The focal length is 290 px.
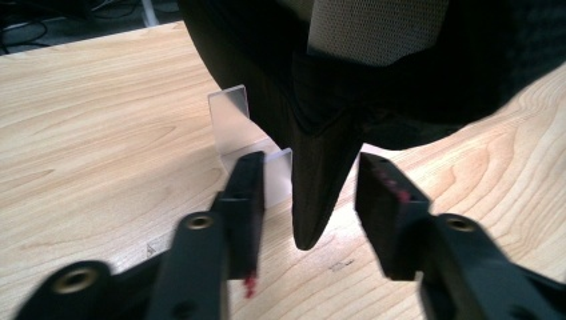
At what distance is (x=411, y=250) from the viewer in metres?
0.078

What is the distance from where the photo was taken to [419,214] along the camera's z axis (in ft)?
0.246

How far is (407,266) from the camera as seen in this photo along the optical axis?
3.12 inches

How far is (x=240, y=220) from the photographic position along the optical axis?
0.076 meters

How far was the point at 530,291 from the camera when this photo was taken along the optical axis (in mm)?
50

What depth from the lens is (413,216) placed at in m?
0.075

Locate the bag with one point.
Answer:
(321, 180)

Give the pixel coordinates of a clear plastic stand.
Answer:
(234,120)

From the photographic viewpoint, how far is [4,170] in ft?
0.694

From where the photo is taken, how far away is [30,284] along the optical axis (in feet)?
0.563

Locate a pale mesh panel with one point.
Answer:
(373,34)
